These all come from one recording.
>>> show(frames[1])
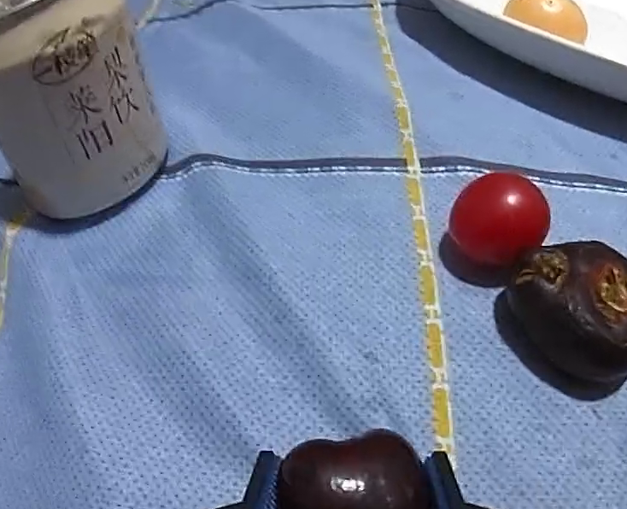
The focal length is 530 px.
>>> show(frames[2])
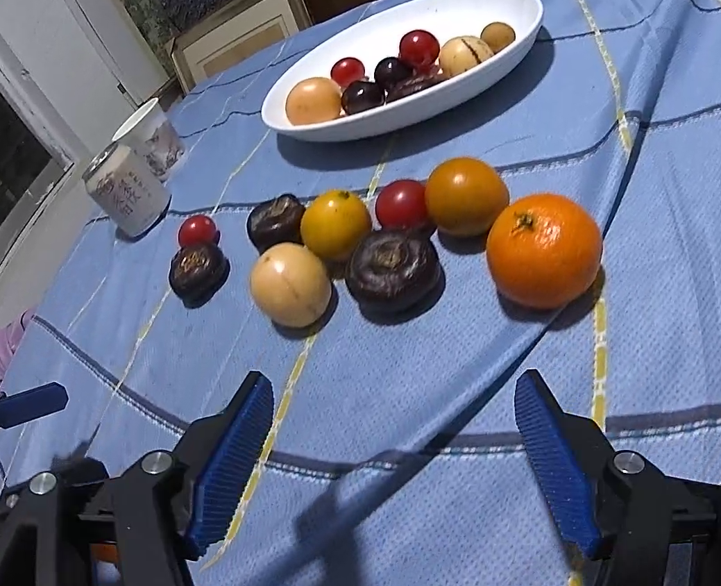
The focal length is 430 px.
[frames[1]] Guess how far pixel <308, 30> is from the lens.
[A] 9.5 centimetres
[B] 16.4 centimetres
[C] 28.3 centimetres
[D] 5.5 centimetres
[C] 28.3 centimetres
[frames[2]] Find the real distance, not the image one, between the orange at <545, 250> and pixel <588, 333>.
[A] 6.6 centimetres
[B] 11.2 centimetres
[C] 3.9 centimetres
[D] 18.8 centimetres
[C] 3.9 centimetres
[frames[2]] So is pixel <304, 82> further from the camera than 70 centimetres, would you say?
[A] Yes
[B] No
[B] No
